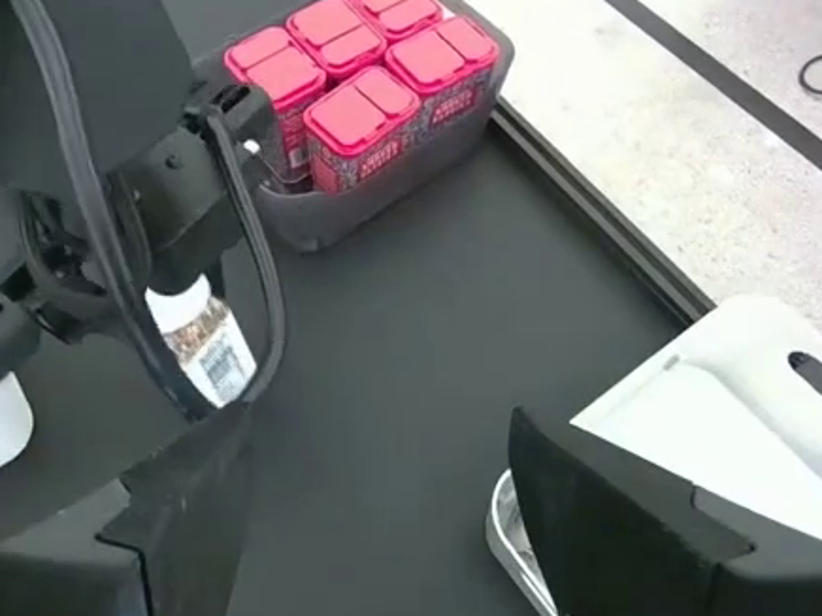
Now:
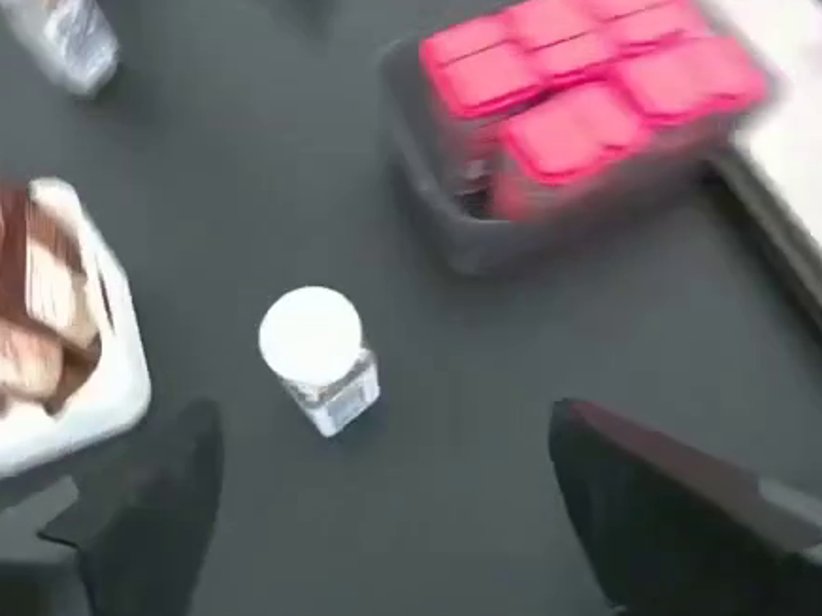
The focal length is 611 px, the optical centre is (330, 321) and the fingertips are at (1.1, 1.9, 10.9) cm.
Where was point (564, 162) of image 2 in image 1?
[358, 135]
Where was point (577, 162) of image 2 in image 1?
[368, 133]
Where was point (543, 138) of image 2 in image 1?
[337, 117]
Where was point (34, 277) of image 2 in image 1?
out of view
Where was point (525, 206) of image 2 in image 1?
[337, 179]
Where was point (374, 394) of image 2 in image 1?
[251, 367]
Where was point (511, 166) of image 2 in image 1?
[318, 145]
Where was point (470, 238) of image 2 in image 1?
[299, 216]
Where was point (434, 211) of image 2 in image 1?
[263, 198]
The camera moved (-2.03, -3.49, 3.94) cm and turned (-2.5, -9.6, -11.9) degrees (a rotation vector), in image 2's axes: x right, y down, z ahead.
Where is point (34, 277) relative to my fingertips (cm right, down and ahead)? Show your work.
Same point in image 1: out of view, so can't triangulate
Depth by eye ≈ 30.4 cm
Right of the camera = (x − centre x) × depth ÷ focal length = (34 − 330) × 30.4 ÷ 611 = -14.7 cm
Down from the camera = (y − centre y) × depth ÷ focal length = (277 − 321) × 30.4 ÷ 611 = -2.2 cm
From the fingertips = (right, down, depth) − fingertips = (-14.7, -2.2, 30.4) − (1.1, 1.9, 10.9) = (-15.8, -4.1, 19.5) cm
Between the fingers? no
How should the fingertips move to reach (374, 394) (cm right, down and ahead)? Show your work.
Same point in image 1: (251, 367)
Lens distortion: small
With the camera's turn undone = (251, 367) rotated by (2.5, 9.6, 11.9) degrees = (348, 334)
Disparity in y = 334 − 394 = -60 px
Pixels from centre = 334 − 321 = 13 px
Depth = (focal length × move down − pixels from centre × move ahead) ÷ disparity = (611 × (-3.49) − 13 × 3.94) ÷ (-60) = (-2132.39 − 51.22) ÷ (-60) = -2183.61 ÷ (-60) = 36.4 cm
Right of the camera = (x − centre x) × depth ÷ focal length = (374 − 330) × 36.4 ÷ 611 = 2.6 cm
Down from the camera = (y − centre y) × depth ÷ focal length = (394 − 321) × 36.4 ÷ 611 = 4.3 cm
From the fingertips = (right, down, depth) − fingertips = (2.6, 4.3, 36.4) − (1.1, 1.9, 10.9) = (1.5, 2.4, 25.5) cm
Between the fingers? no
